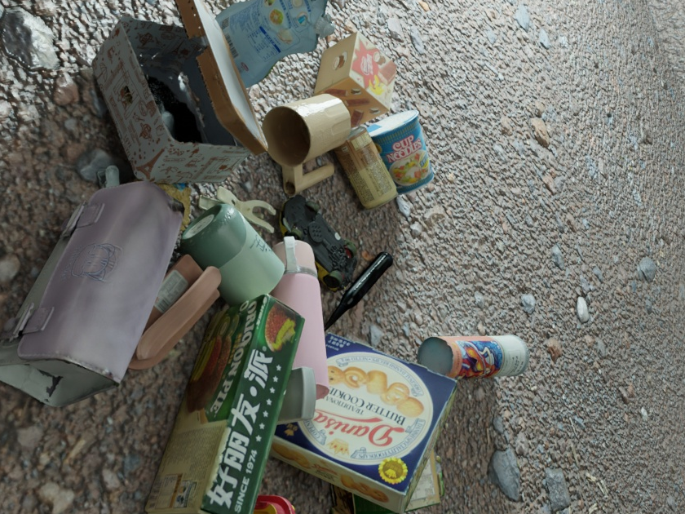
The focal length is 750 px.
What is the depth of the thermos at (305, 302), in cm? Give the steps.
Opposite edges: (300, 240), (316, 398)
Physical size across the view ≈ 19.4 cm
Size in the image = √((316 - 300)² + (398 - 240)²) = 159 px
Depth = focal length · physical size / size in the image = 750 · 19.4 / 159 = 91.5 cm
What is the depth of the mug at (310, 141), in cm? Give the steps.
Opposite edges: (267, 151), (350, 114)
Physical size across the view ≈ 12.7 cm
Size in the image = √((350 - 267)² + (151 - 114)²) = 91 px
Depth = focal length · physical size / size in the image = 750 · 12.7 / 91 = 104.7 cm
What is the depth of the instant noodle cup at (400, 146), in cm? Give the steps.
Opposite edges: (390, 115), (423, 185)
Physical size across the view ≈ 12.2 cm
Size in the image = √((423 - 390)² + (185 - 115)²) = 77 px
Depth = focal length · physical size / size in the image = 750 · 12.2 / 77 = 118.8 cm
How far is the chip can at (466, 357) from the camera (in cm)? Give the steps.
Opposite edges: (417, 357), (529, 355)
Physical size across the view ≈ 17.8 cm
Size in the image = √((529 - 417)² + (357 - 355)²) = 112 px
Depth = focal length · physical size / size in the image = 750 · 17.8 / 112 = 119.2 cm
